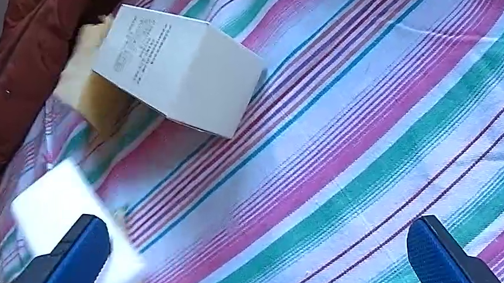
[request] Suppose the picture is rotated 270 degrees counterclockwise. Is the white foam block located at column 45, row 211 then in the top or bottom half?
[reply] top
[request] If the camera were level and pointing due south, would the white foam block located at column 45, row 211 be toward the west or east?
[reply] east
